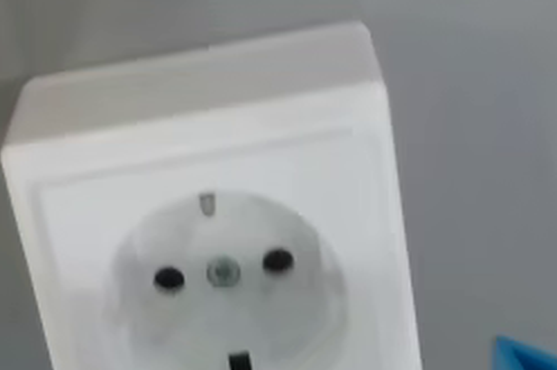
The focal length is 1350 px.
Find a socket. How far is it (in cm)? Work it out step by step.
Position in the image: (205, 196)
Endpoints: (35, 283), (399, 226)
Apparent size = √((399 − 35)² + (283 − 226)²) = 368 px
Actual size ≈ 6.0 cm
Distance from the camera = focal length × actual size ÷ apparent size = 1350 × 6.0 ÷ 368 = 22.0 cm
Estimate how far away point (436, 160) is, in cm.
26.0
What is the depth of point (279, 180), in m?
0.213
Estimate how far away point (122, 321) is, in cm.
22.9
